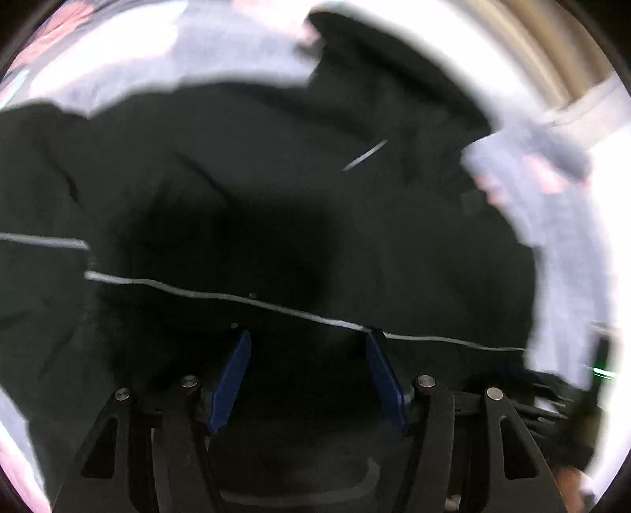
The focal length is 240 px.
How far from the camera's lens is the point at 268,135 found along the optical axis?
0.424 feet

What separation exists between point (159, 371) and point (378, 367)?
0.098m

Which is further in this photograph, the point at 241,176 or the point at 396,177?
the point at 396,177

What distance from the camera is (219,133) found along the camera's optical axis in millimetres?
118

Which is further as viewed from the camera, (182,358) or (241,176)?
(241,176)

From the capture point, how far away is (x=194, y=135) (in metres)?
0.112

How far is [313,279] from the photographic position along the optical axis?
4.80 inches

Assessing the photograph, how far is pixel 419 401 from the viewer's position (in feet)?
0.237

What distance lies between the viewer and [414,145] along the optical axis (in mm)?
174

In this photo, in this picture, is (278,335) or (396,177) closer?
(278,335)

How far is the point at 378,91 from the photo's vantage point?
6.69 inches

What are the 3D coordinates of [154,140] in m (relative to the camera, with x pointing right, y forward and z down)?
(-0.089, 0.103, -0.073)

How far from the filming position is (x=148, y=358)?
0.086m

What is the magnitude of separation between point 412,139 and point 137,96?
0.219 m

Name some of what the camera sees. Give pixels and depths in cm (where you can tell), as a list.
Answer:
- pale blanket [572,257]
- black jacket [276,178]: 12.5 cm

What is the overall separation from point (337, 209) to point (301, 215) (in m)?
0.022

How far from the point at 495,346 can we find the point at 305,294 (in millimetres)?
180

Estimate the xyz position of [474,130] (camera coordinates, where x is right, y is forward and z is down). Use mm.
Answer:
(213, 228, -181)
